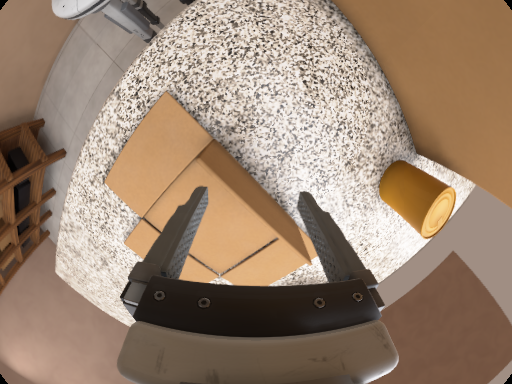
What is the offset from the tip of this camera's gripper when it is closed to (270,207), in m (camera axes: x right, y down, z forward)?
(0.024, 0.018, 0.110)

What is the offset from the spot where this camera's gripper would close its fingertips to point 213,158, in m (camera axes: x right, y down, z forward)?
(-0.048, -0.044, 0.047)

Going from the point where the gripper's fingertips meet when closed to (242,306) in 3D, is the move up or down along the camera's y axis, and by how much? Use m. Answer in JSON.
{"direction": "down", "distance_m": 0.030}

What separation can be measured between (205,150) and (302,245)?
0.659 feet

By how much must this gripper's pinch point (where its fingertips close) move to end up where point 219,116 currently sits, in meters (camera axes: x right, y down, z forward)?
(-0.054, -0.120, 0.103)

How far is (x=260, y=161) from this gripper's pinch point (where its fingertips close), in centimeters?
14.9

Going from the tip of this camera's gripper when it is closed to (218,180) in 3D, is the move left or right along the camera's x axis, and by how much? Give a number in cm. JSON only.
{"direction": "left", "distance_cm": 3.7}

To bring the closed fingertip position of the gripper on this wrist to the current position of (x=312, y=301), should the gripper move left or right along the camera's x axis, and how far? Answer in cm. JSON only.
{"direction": "right", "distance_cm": 2.1}

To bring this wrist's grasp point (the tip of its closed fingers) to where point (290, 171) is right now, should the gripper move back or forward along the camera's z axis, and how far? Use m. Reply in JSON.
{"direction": "forward", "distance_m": 0.149}

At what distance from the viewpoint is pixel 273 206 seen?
0.297m

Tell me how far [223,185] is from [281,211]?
0.151 meters

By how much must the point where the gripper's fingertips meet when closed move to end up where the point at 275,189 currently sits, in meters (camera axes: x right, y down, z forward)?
(0.036, -0.009, 0.163)

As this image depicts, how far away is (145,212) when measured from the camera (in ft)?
1.060

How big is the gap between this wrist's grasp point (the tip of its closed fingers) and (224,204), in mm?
172

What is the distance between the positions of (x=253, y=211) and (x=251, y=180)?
89mm

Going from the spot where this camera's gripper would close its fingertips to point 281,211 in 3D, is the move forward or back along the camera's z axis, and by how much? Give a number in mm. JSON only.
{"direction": "forward", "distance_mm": 151}

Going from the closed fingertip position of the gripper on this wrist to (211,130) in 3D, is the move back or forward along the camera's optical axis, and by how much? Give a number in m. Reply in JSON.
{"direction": "forward", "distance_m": 0.111}

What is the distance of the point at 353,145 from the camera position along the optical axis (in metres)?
0.301

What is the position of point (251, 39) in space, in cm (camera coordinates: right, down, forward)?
(-0.7, -22.9, 21.9)

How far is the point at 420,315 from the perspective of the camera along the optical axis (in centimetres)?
214.3
